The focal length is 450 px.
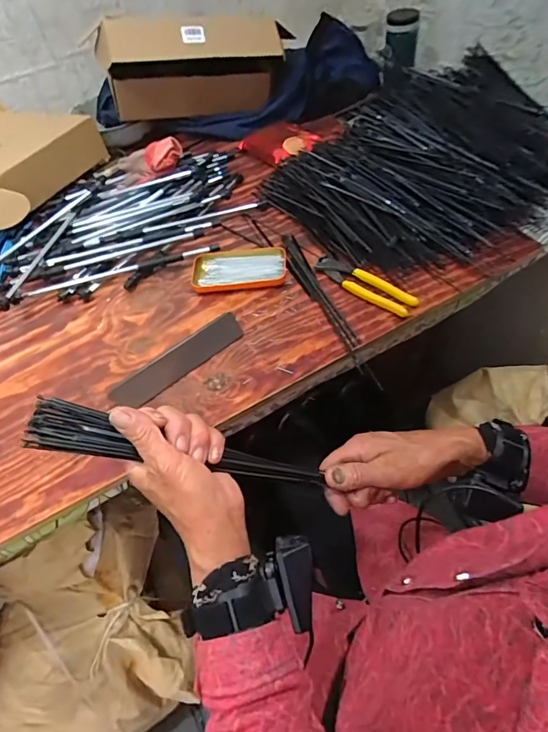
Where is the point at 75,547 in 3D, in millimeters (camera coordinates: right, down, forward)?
(-316, 288, 718)

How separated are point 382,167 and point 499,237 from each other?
0.22 m

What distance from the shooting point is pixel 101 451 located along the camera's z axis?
0.35m

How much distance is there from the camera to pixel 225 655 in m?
0.32

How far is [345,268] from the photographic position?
27.17 inches

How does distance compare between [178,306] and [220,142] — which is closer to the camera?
[178,306]

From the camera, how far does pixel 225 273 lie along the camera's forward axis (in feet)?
2.38

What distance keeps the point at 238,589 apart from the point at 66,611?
62.6cm

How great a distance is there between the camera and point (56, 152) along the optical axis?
938 mm

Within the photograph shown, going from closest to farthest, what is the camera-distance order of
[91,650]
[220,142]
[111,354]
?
[111,354] → [91,650] → [220,142]

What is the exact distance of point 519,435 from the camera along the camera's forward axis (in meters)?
0.43

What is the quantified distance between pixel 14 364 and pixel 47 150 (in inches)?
20.37

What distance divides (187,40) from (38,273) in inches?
20.46

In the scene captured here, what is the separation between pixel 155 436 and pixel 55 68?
6.177ft

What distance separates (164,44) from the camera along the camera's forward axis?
2.729 feet

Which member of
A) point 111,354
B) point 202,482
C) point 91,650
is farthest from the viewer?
point 91,650

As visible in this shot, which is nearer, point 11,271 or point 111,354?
point 111,354

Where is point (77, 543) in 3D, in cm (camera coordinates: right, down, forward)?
(-31.3, 28.2, 71.9)

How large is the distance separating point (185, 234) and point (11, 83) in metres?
1.45

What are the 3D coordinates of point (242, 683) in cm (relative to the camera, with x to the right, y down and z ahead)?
(-2.2, 22.0, 31.4)

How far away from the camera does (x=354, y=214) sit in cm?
71.3

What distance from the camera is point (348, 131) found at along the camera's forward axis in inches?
33.71

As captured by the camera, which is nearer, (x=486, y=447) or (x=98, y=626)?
(x=486, y=447)
